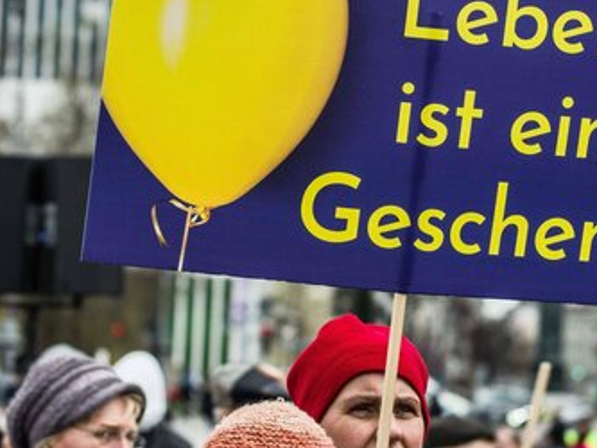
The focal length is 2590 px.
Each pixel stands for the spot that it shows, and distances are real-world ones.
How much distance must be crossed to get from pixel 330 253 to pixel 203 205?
27 centimetres

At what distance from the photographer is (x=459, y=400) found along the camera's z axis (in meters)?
43.5

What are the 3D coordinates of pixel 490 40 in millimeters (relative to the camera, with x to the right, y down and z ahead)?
(379, -364, 5100)

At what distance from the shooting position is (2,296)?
14701 mm

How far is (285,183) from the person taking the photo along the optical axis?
5.12 m

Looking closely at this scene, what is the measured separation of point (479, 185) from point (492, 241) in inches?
4.5

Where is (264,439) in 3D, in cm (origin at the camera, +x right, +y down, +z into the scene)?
(-6, 35, 425)

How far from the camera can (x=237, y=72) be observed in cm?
512

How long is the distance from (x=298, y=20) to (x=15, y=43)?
64.8 meters

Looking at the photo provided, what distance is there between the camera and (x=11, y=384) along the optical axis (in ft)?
54.0

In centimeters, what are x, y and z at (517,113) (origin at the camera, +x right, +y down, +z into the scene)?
(43, -22, 507)

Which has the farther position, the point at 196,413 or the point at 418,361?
the point at 196,413

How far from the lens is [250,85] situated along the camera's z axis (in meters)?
5.11

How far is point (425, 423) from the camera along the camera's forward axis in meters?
5.68

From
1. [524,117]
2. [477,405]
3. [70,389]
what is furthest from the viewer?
[477,405]

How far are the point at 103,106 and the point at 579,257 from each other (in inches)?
38.8

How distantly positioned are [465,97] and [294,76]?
343mm

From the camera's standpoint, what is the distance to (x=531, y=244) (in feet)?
16.7

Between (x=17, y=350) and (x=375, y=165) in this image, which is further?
(x=17, y=350)

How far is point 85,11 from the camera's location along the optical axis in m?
38.3

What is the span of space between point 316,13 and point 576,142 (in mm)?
576

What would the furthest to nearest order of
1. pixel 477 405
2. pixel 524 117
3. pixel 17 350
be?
pixel 477 405 → pixel 17 350 → pixel 524 117

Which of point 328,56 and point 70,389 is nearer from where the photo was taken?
point 328,56
